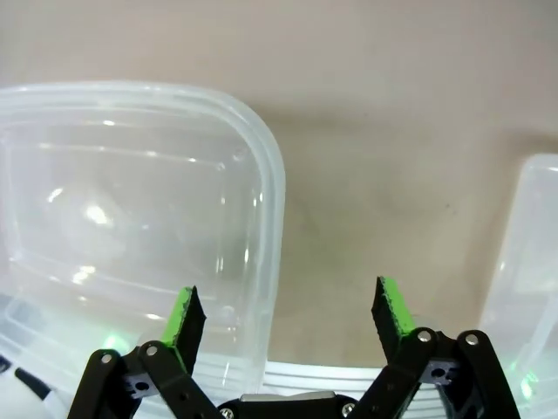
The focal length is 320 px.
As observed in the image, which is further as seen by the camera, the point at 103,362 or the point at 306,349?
the point at 306,349

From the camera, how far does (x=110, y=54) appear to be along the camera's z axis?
0.194 m

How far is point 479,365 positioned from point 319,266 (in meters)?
0.158

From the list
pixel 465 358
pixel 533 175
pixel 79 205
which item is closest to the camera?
pixel 465 358

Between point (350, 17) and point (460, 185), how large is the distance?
0.137m

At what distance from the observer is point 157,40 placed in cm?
18.9

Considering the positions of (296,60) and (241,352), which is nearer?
(296,60)

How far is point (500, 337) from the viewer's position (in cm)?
23.7

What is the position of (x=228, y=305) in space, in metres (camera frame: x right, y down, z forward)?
(-0.041, 0.073, 0.249)

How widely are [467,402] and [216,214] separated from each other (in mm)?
192

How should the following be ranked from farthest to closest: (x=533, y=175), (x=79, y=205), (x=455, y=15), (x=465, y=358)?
(x=79, y=205), (x=533, y=175), (x=455, y=15), (x=465, y=358)

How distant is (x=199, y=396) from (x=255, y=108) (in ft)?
0.567

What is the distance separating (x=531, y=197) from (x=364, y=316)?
0.168 meters

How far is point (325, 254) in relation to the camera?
22.6 cm

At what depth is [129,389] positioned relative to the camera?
0.087 m

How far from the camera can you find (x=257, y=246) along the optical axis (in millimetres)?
229

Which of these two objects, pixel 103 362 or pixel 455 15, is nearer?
pixel 103 362

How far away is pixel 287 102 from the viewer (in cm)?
19.6

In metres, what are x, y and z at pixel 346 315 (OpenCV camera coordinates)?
(0.054, 0.079, 0.241)

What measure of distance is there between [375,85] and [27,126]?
0.296 meters

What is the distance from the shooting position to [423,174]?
7.89 inches

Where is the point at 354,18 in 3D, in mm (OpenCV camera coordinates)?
(48, -127, 173)

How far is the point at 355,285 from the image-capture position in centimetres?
23.2
